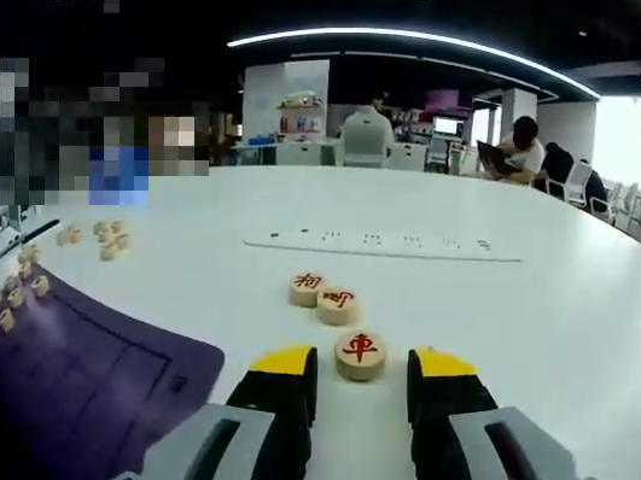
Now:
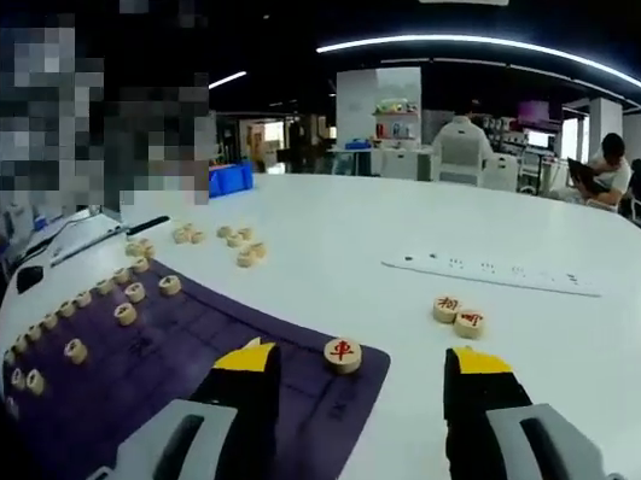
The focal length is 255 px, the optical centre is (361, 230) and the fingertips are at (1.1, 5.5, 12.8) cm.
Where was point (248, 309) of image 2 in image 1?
[94, 303]
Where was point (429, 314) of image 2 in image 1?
[283, 296]
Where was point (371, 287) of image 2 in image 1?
[223, 270]
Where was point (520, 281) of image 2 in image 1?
[415, 251]
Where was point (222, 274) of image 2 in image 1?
[85, 270]
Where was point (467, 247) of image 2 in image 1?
[353, 221]
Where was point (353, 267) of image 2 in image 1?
[212, 249]
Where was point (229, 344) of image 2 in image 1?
[73, 343]
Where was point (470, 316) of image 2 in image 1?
[337, 295]
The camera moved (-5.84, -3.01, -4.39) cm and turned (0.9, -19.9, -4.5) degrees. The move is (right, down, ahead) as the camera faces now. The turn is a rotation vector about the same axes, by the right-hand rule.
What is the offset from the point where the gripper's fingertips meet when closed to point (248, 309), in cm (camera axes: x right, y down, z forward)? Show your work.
Match in image 1: (94, 303)
Lens distortion: too large to triangulate
Depth by eye ≈ 21.9 cm
Right of the camera ≈ -10.9 cm
Down from the camera ≈ 7.6 cm
Offset = (right, down, depth) − fingertips = (-10.9, 7.6, 21.9) − (1.1, 5.5, 12.8) = (-12.0, 2.1, 9.1) cm
Between the fingers? no
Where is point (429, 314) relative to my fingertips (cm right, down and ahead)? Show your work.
Match in image 1: (283, 296)
Lens distortion: too large to triangulate
Depth by eye ≈ 21.9 cm
Right of the camera ≈ 6.2 cm
Down from the camera ≈ 7.7 cm
Offset = (right, down, depth) − fingertips = (6.2, 7.7, 21.9) − (1.1, 5.5, 12.8) = (5.1, 2.2, 9.1) cm
Between the fingers? no
